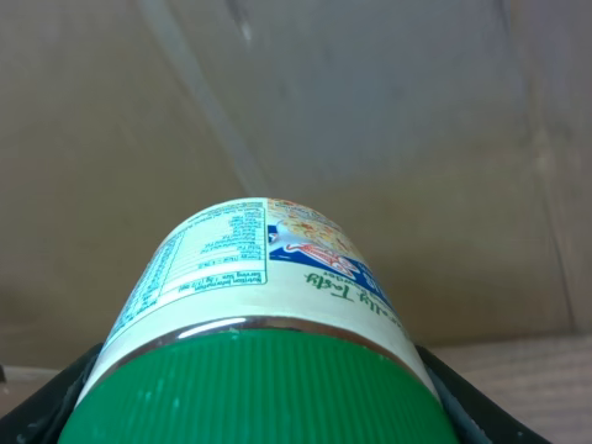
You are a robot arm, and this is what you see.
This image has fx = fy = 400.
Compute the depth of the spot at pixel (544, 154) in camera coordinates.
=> 18.9 centimetres.
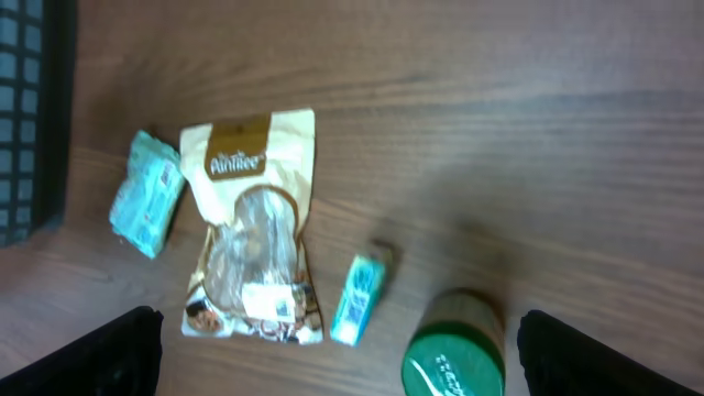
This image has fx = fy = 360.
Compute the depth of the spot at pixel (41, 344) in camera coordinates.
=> 55.2 centimetres.
